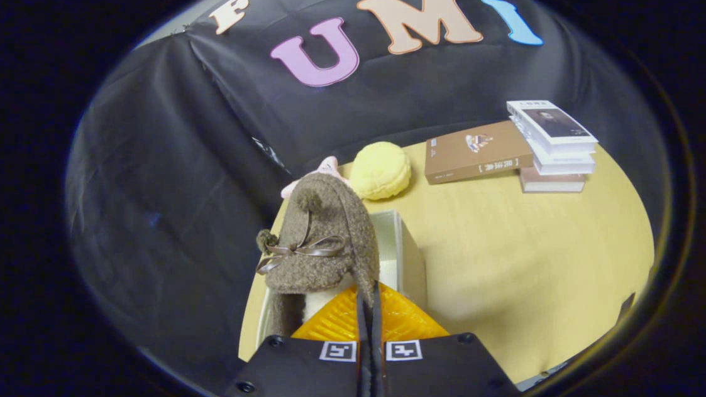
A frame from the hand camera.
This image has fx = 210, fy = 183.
Please compute the straight-line distance between the brown fuzzy shoe seen at (317, 254) and the brown book seen at (488, 149). Round it. Tell me briefly. -> Around 0.45 metres.
Measure the width of the yellow cushion seen at (381, 165) from the image. Round it. Tell me briefly. -> Approximately 0.14 metres.
Which one is closer up, the yellow cushion seen at (381, 165) or the brown fuzzy shoe? Tell me briefly. -> Closer: the brown fuzzy shoe
Measure the yellow cushion seen at (381, 165) to the storage box seen at (401, 276), straight line. Round it. Tell me briefly. -> Straight line: 0.32 metres.
Could you check which is nearer to the camera, the brown book seen at (488, 149) or the storage box seen at (401, 276)? Tell me briefly. -> It looks like the storage box is nearer.
